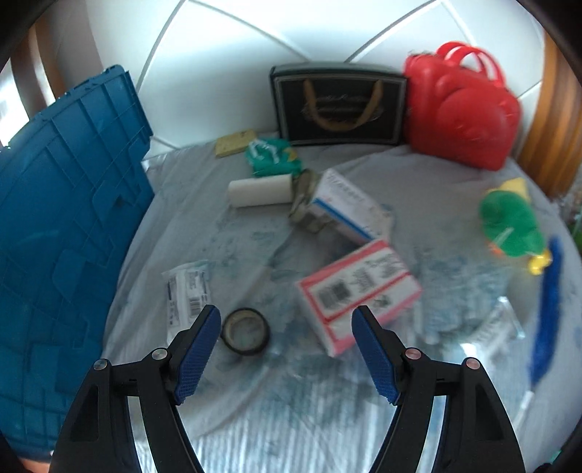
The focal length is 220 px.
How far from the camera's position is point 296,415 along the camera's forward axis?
193mm

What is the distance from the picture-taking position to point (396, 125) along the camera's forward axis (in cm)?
38.3

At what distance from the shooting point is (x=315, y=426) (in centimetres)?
18.3

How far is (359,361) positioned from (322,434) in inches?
3.74

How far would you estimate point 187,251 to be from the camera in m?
0.349

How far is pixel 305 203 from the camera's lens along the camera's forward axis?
0.316 meters

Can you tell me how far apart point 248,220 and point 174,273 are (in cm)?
15.2

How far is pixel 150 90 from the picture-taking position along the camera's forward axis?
393mm

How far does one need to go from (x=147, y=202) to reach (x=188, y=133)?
0.246 meters

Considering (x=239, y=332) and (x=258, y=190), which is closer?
(x=239, y=332)

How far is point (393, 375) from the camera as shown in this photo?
0.206 feet

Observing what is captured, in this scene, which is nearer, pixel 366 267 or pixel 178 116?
pixel 366 267

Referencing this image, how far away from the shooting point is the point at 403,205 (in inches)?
13.75

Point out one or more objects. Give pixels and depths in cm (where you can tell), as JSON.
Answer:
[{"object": "pink tissue pack", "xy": [358, 293], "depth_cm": 20.9}, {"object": "small white packet", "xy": [187, 293], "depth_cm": 28.3}, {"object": "white roll", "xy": [260, 189], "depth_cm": 34.9}, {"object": "black tape roll", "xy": [246, 331], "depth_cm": 25.5}, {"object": "green packet", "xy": [273, 158], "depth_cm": 39.7}, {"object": "blue crate", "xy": [62, 226]}]

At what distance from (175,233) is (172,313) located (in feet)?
0.544

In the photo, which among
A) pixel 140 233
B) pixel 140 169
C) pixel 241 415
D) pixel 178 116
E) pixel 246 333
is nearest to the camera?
pixel 241 415

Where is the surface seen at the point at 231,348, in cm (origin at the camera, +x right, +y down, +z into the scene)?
(-6.5, 11.8, 24.0)

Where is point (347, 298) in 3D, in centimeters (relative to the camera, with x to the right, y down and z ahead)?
(5.9, 4.9, 20.8)
